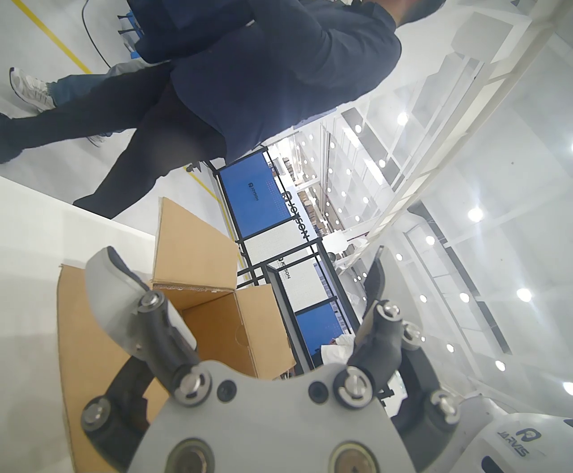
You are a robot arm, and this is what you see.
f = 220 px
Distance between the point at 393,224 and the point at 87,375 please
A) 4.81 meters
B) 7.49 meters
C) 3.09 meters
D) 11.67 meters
B
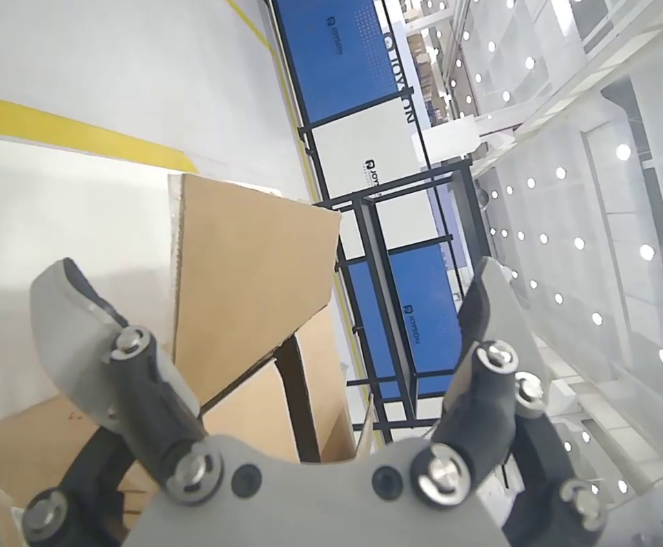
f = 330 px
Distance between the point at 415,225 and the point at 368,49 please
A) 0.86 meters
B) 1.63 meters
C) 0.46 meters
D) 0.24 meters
B
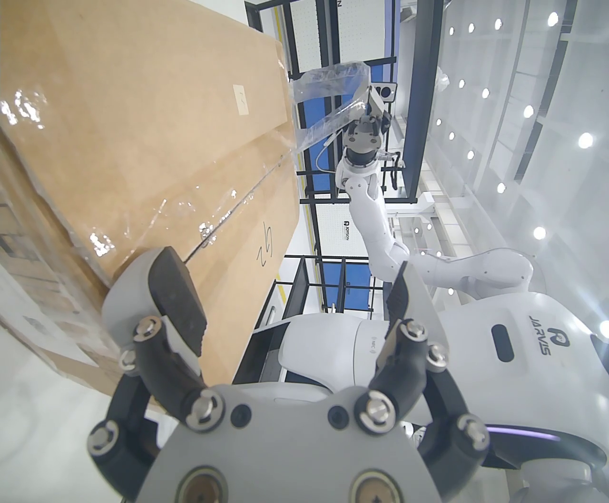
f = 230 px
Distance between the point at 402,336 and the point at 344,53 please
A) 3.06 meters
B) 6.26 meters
A
